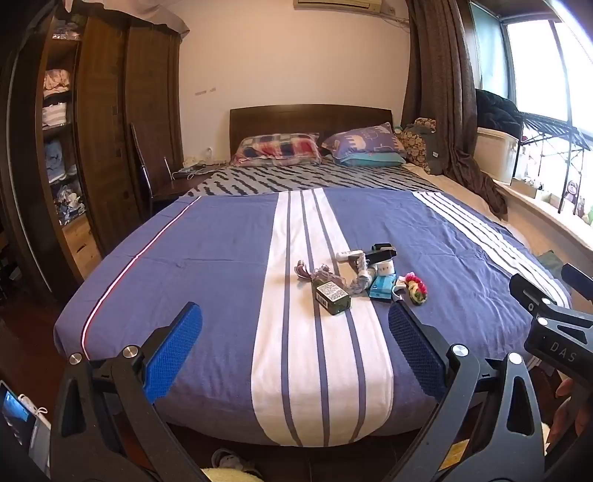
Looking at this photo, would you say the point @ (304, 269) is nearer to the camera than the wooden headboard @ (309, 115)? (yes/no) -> Yes.
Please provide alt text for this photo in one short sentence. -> A bedroom with a blue and white striped bedspread and a small group of assorted items on the bed, seen past two gripper devices.
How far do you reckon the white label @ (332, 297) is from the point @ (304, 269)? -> 4 in.
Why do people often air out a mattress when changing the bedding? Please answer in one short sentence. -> Airing out a mattress allows moisture and odours to escape.
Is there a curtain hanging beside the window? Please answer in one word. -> Yes
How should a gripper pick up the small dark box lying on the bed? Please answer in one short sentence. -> It should grasp the box gently by two opposite sides to avoid crushing it.
